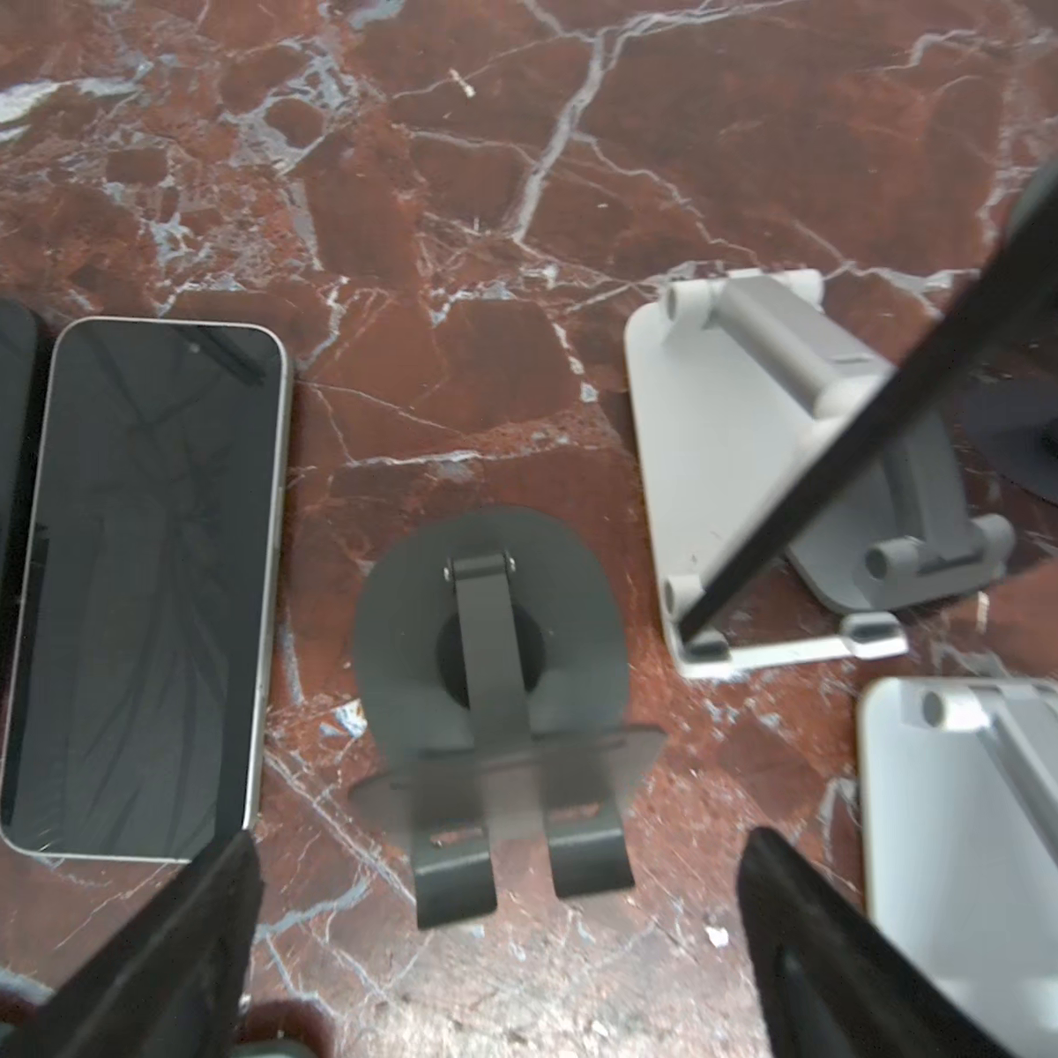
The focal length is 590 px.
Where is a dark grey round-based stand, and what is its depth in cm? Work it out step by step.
Pixel: (488, 641)
Edges: (373, 735), (628, 683)
Span in the image = sqrt((628 - 373)^2 + (735 - 683)^2) = 260 px
Physical span: about 7.7 cm
Depth = focal length * physical span / span in the image = 590 * 7.7 / 260 = 17.5 cm
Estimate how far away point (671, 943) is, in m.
0.17
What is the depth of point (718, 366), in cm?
18.6
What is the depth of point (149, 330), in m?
0.18
